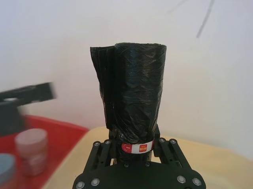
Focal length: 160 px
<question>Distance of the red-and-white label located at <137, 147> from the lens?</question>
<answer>0.131 meters.</answer>
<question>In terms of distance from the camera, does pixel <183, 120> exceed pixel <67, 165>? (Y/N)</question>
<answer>Y.</answer>
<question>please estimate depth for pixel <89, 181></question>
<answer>0.099 meters.</answer>
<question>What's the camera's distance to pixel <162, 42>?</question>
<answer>0.357 meters.</answer>
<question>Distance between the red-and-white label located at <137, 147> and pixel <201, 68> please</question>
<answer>0.302 meters.</answer>
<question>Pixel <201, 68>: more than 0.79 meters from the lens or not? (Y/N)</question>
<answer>N.</answer>
